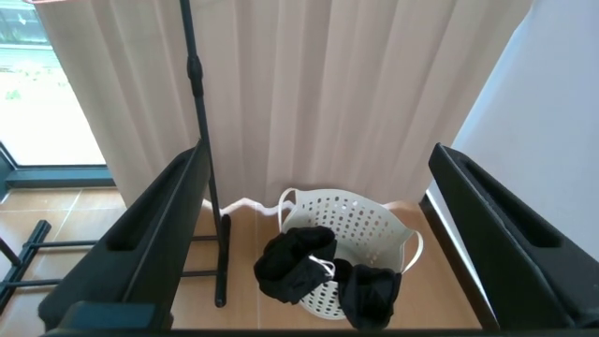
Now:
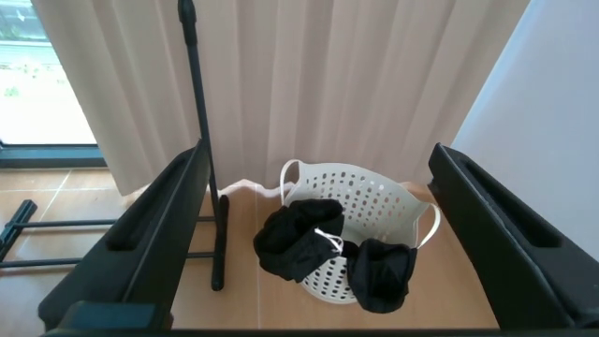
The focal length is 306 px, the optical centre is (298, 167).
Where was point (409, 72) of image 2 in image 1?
[400, 102]
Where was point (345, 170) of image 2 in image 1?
[339, 195]
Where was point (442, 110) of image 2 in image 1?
[432, 134]
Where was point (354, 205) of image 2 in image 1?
[347, 226]
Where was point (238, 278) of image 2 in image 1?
[240, 295]
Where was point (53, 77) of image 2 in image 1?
[59, 104]
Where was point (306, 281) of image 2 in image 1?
[302, 300]
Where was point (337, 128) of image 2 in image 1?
[332, 152]
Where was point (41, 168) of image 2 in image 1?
[51, 186]
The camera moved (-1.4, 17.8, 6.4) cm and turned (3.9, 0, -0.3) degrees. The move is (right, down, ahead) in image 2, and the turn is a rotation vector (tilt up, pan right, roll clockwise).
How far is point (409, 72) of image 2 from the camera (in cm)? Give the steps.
Same point in image 1: (400, 102)
Lens distortion: small
With the camera's turn undone = (400, 102) rotated by (-3.9, 0, 0.3) degrees = (399, 124)
Parallax in y = 124 - 72 = 52 px
Pixels from centre = 124 - 167 = -43 px
Depth = (focal length * move down - pixels from centre * move ahead) / parallax = (306 * 17.8 - (-43) * 6.4) / 52 = (5446.8 - (-275.2)) / 52 = 5722 / 52 = 110.0 cm
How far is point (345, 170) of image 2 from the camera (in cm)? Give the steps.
Same point in image 1: (339, 195)
Lens distortion: small
With the camera's turn undone = (339, 195) rotated by (-3.9, 0, 0.3) degrees = (339, 216)
Parallax in y = 216 - 170 = 46 px
Pixels from centre = 216 - 167 = 49 px
Depth = (focal length * move down - pixels from centre * move ahead) / parallax = (306 * 17.8 - 49 * 6.4) / 46 = (5446.8 - 313.6) / 46 = 5133.2 / 46 = 111.6 cm
